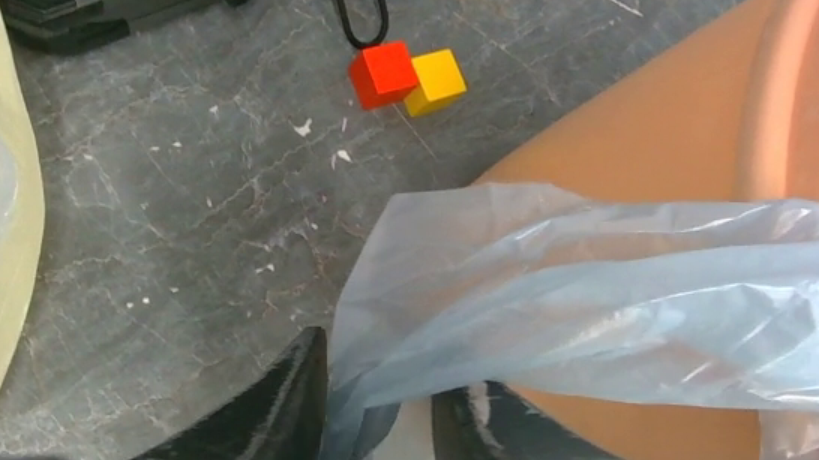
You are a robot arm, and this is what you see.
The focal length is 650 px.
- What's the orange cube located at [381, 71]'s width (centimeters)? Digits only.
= 3.3
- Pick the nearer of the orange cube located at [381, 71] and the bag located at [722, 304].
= bag
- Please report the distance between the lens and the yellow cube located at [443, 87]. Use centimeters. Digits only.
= 34.4
